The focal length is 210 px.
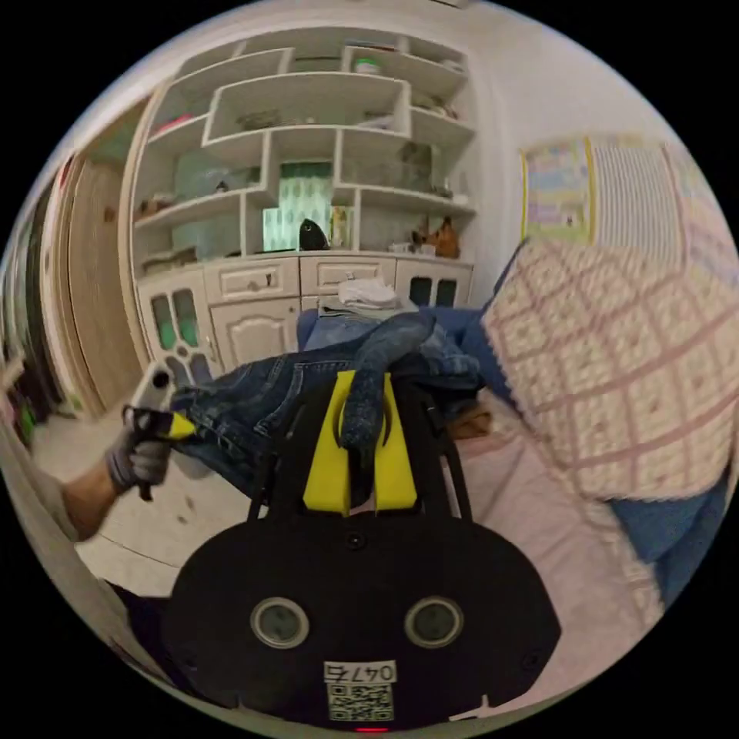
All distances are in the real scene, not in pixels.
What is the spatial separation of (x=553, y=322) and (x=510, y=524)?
0.678m

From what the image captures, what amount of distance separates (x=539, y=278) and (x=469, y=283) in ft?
2.800

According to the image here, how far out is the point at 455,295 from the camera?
4.991 ft

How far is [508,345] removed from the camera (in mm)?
761

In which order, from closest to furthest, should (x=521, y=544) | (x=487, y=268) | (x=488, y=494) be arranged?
(x=521, y=544) < (x=488, y=494) < (x=487, y=268)

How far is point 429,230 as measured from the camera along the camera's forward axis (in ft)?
5.089

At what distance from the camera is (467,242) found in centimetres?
145.2

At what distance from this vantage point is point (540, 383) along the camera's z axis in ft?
2.012

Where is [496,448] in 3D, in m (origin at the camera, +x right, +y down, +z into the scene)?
(0.358, 0.215, 0.548)

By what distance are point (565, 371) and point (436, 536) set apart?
782mm

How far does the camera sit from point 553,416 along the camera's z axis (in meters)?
0.556

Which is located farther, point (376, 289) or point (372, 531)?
point (376, 289)

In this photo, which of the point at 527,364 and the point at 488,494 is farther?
the point at 527,364

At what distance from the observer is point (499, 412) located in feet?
2.238

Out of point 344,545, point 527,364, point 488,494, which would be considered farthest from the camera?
point 527,364

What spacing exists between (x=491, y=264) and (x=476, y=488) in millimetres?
1484

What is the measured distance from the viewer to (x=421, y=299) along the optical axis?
4.667ft

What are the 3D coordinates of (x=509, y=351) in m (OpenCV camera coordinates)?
(0.539, -0.090, 0.754)

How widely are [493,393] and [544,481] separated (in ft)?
1.371

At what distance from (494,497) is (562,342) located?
55.8 cm

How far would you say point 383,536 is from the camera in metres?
0.046

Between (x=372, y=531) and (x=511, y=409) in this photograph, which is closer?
(x=372, y=531)

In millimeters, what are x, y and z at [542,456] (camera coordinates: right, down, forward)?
(515, 248, 510)
